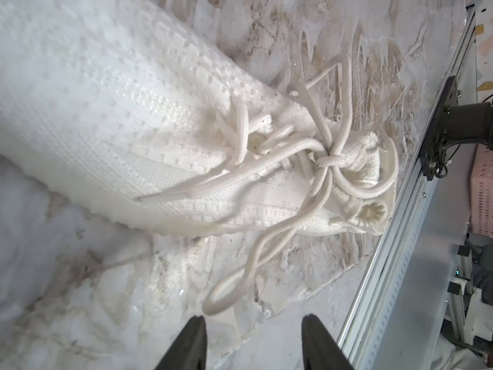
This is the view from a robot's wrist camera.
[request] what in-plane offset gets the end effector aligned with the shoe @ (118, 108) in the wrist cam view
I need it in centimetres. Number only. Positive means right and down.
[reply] [-4.7, -7.6]
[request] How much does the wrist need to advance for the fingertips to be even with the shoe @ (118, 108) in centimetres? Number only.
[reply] 2.2
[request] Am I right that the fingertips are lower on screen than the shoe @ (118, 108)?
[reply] yes
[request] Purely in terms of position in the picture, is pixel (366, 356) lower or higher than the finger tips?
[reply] lower
